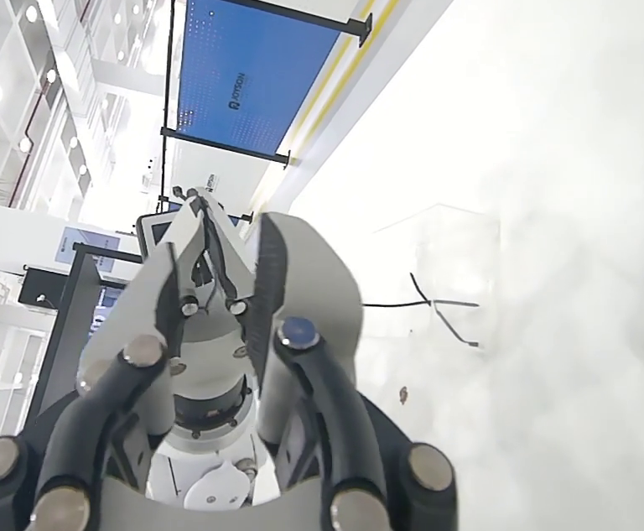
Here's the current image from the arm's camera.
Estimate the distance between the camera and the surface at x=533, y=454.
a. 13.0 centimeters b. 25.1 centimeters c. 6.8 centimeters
b
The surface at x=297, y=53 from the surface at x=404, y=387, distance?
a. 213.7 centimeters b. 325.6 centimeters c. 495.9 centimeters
a
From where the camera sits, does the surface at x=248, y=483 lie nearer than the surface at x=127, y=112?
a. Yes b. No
a
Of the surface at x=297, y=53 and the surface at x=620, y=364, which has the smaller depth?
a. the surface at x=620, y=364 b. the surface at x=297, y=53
a
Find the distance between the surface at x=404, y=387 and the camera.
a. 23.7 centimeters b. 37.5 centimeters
b
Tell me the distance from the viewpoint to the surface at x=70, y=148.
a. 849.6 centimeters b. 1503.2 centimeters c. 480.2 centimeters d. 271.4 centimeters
c
